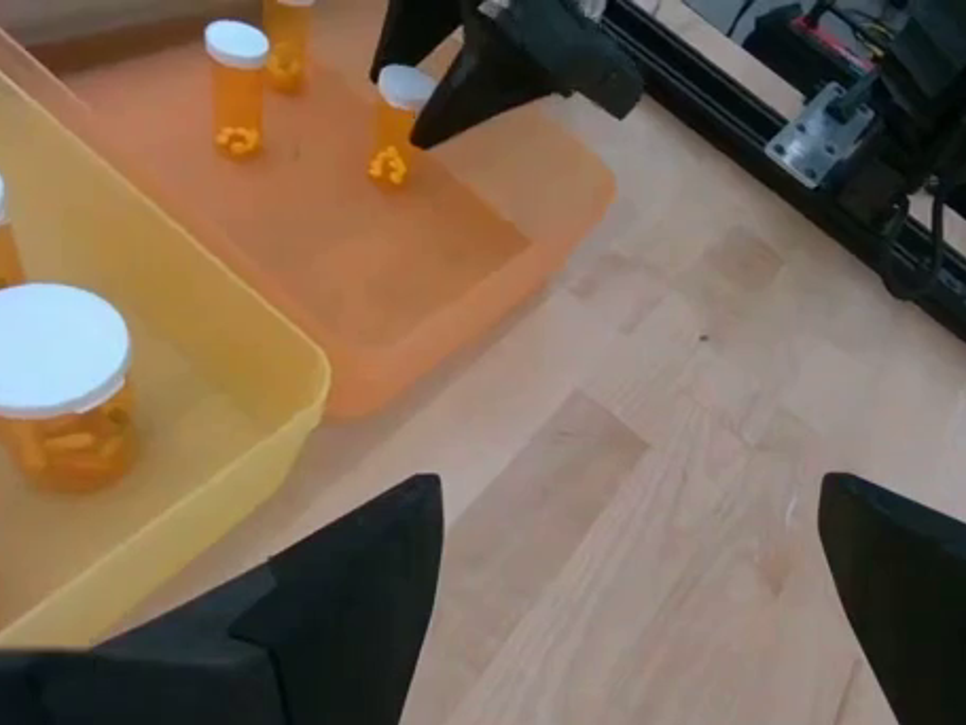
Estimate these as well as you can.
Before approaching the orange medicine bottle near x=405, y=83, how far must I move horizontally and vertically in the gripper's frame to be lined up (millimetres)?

94 mm left, then 81 mm up

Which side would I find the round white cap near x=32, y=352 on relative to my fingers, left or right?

left

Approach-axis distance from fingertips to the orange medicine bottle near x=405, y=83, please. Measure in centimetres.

around 27.1 cm

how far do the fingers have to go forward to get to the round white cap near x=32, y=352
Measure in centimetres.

around 9.2 cm

